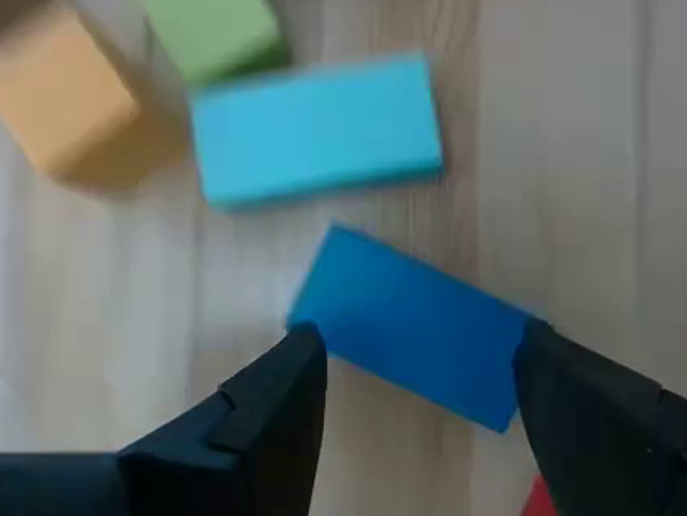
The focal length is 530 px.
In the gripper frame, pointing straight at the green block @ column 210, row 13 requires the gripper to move up.
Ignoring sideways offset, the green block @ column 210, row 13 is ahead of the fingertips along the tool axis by 4.4 cm.
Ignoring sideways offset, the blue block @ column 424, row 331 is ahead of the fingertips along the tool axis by 1.5 cm.
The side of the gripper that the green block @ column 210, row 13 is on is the left.
